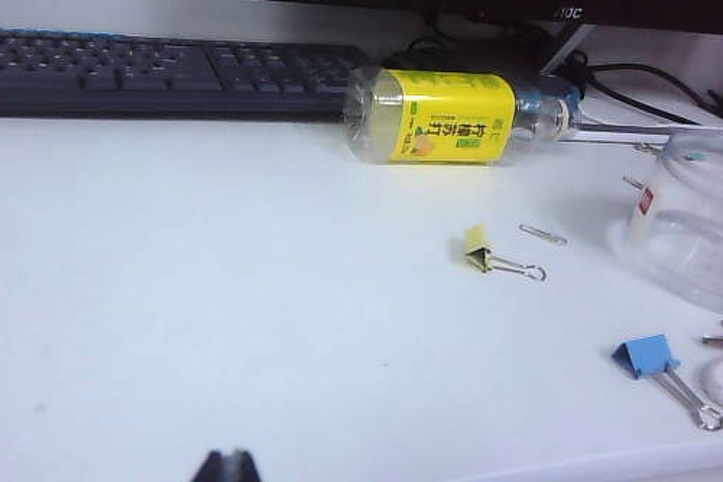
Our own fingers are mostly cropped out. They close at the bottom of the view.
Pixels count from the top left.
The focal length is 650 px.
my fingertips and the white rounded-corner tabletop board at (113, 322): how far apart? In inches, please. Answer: approx. 7.9 inches
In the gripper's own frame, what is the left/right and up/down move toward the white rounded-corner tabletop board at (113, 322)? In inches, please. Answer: 2.8 inches left / 4.0 inches down
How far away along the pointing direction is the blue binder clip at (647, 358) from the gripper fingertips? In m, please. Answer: approx. 0.166 meters
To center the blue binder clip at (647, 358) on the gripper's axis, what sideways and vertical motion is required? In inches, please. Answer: 6.6 inches right / 5.0 inches down
